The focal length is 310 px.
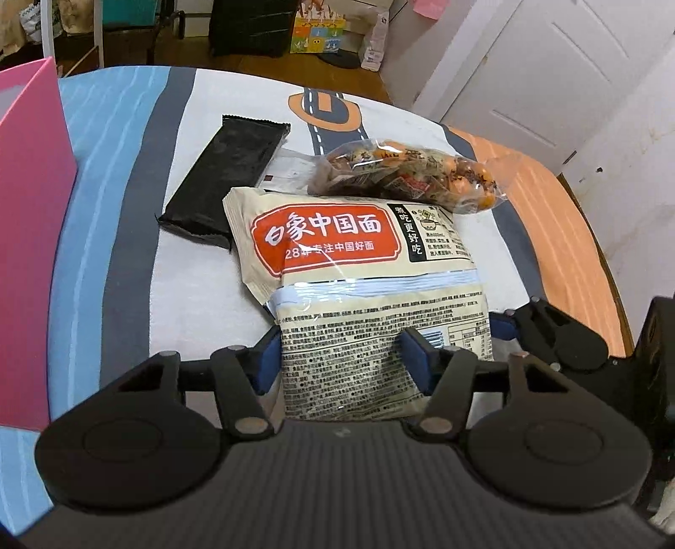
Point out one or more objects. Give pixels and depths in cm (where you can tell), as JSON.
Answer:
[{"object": "pink rectangular box", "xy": [30, 237]}, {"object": "long black foil wrapper", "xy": [224, 178], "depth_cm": 20.3}, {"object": "red label panel", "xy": [330, 238], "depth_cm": 15.6}]

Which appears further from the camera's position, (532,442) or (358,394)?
(358,394)

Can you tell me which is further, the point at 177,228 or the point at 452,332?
the point at 177,228

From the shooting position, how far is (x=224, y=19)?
945 mm

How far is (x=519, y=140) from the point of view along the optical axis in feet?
4.036

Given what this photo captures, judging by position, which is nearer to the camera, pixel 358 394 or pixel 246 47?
pixel 358 394

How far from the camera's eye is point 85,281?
0.497 feet

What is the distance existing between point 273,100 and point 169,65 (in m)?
1.111

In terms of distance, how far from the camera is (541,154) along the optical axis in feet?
4.265

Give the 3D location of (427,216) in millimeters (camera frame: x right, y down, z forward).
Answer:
(54, -27, 191)

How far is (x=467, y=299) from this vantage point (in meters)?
0.181

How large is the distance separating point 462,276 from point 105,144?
30.1 centimetres

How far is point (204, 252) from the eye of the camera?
0.622 feet

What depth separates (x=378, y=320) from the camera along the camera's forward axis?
148mm

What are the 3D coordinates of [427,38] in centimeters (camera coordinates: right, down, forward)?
(34.3, -87.9, 99.9)

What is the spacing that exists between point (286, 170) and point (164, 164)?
0.101m

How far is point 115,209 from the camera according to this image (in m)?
0.182

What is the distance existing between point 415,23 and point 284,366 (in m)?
1.455
